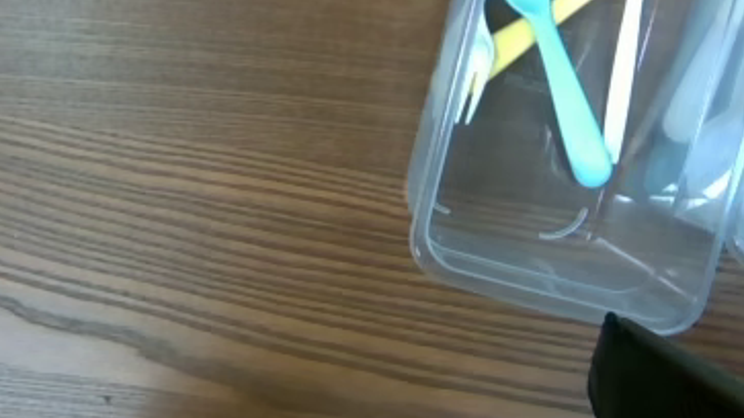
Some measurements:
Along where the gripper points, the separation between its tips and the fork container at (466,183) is 0.261 m.
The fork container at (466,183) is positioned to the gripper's right.
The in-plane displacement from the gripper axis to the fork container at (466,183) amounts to 0.110 m to the right and 0.135 m down.
